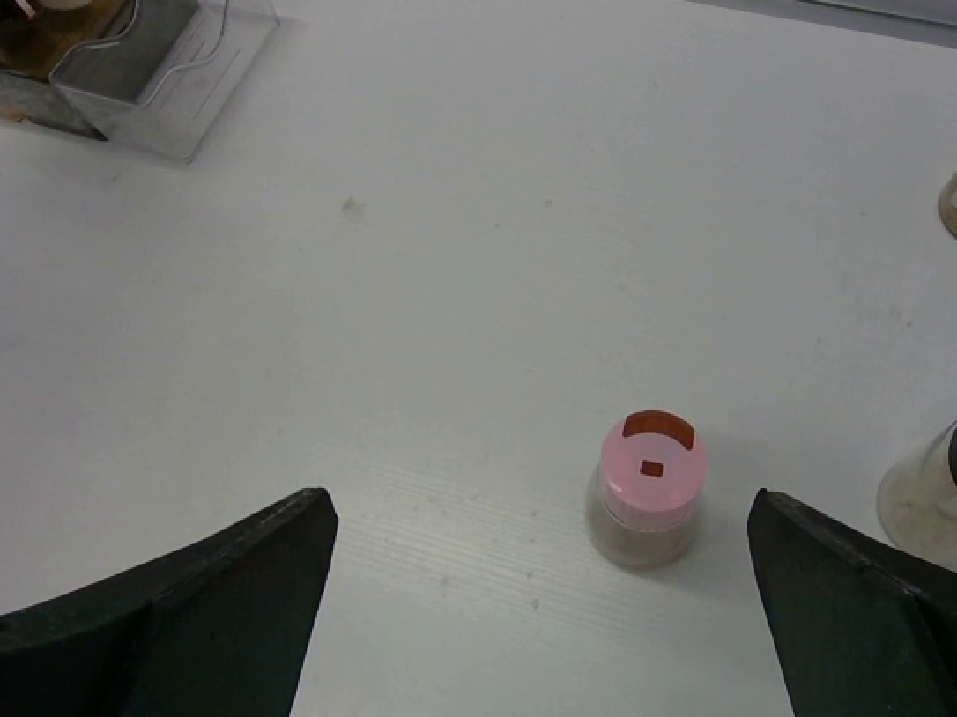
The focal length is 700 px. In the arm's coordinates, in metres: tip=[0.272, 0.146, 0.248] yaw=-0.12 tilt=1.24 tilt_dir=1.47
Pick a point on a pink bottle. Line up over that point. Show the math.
Pink bottle: at (647, 492)
Where the gripper would land: (575, 614)
Error right in the image ≈ 0.034 m
Error up in the image ≈ 0.040 m
Image right, in the arm's axes = (cos(yaw), sin(yaw)) = (cos(-0.12), sin(-0.12)) = (0.993, -0.120)
Image up, in the arm's axes = (-sin(yaw), cos(yaw)) = (0.120, 0.993)
Move = error right × image right + error up × image up = 0.034 × (0.993, -0.120) + 0.040 × (0.120, 0.993) = (0.039, 0.036) m
Target = tip + move = (0.272, 0.146) + (0.039, 0.036) = (0.311, 0.182) m
Distance to move = √(0.039² + 0.036²) = 0.053 m
Lined up before the move (within 0.02 m)? 0.053 ≥ 0.02, so no
